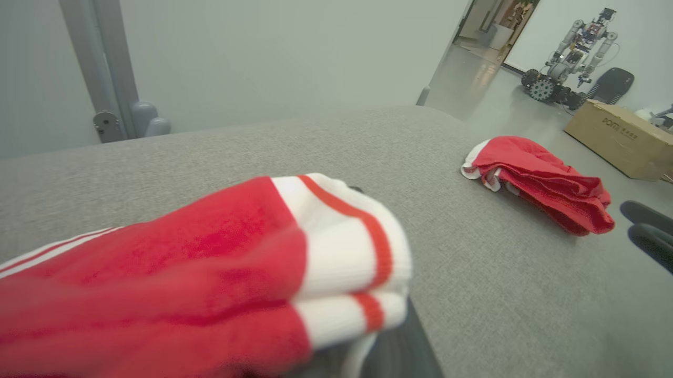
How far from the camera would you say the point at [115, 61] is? 40.6cm
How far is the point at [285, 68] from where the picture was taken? 60.3cm
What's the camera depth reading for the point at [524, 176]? 26.7cm
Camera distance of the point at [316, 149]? 27.3cm
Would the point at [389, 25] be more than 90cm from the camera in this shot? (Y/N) N
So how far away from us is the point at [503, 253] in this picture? 22.2cm
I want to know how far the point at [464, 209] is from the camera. 25.5cm
